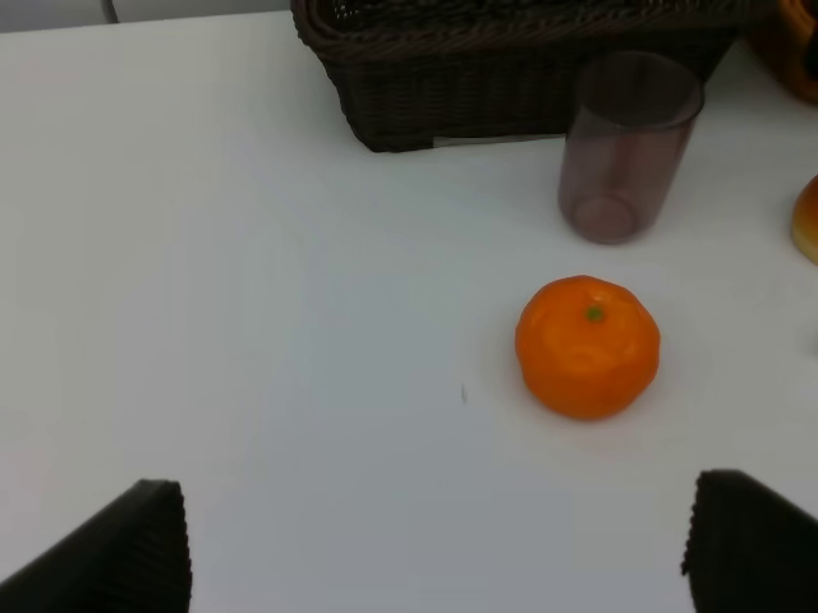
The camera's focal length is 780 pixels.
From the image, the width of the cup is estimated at 0.066 meters.
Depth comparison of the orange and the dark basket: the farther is the dark basket.
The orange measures 0.074 meters across.
